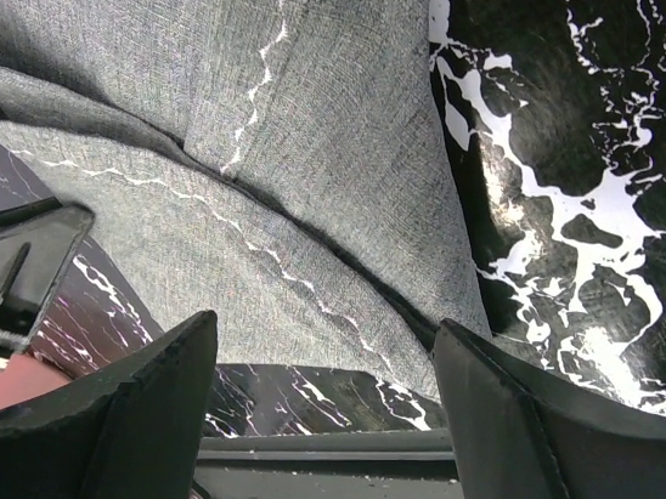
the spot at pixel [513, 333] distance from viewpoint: 8 in
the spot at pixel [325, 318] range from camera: 8 in
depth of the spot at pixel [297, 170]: 7 in
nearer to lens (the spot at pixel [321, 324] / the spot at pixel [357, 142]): the spot at pixel [357, 142]
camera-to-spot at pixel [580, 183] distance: 6 in
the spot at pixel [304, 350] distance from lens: 9 in
